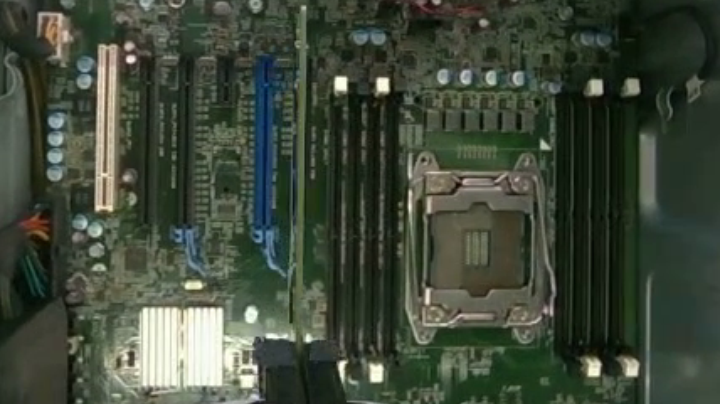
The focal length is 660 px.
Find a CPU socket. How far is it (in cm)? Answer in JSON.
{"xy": [476, 263], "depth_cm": 35.6}
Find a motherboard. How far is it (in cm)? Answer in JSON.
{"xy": [372, 157], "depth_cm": 35.6}
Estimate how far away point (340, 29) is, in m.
0.36
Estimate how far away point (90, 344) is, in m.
0.35
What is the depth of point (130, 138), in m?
0.35
